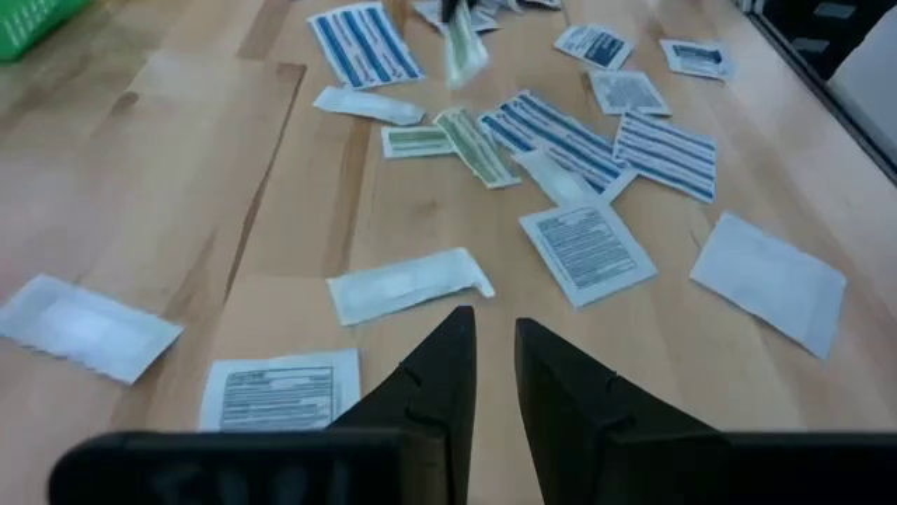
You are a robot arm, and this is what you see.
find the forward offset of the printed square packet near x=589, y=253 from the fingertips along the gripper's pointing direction 9.9 centimetres
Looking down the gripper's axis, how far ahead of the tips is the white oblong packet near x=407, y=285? 7.4 centimetres
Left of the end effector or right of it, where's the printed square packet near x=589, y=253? Right
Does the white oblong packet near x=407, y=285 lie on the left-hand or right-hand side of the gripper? Left
